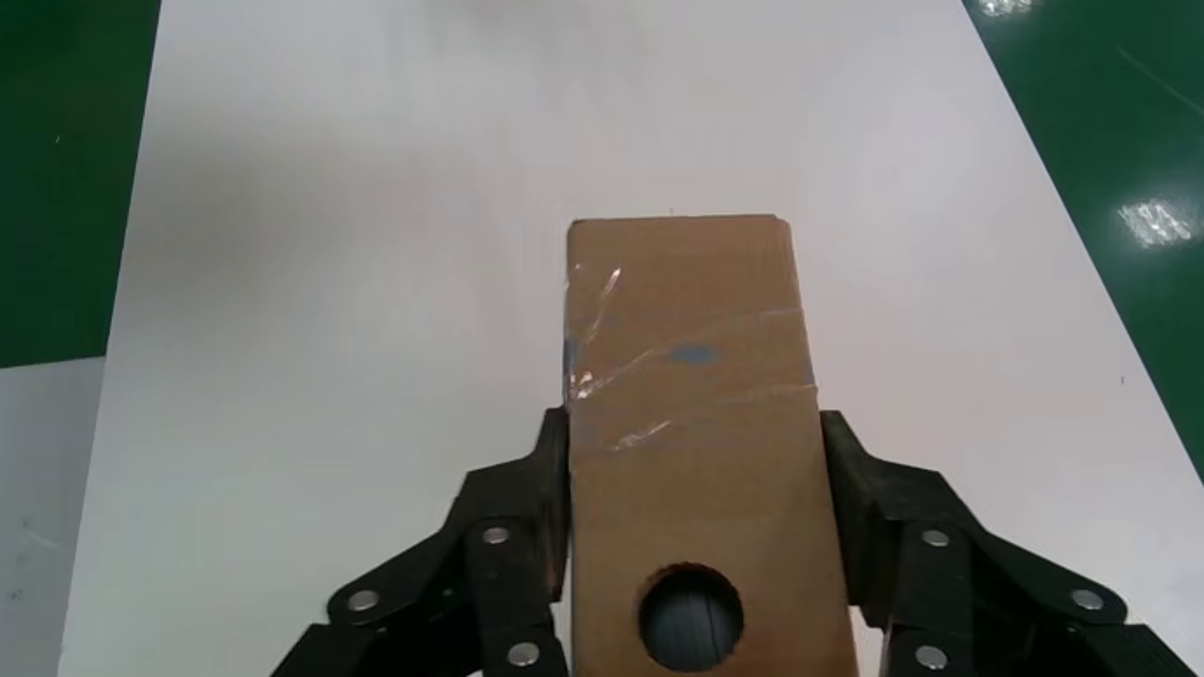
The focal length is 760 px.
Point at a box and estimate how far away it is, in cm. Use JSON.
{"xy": [693, 438], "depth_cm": 14.9}
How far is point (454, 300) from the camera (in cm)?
41.9
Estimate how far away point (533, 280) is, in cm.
42.4
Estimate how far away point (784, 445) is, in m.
0.149
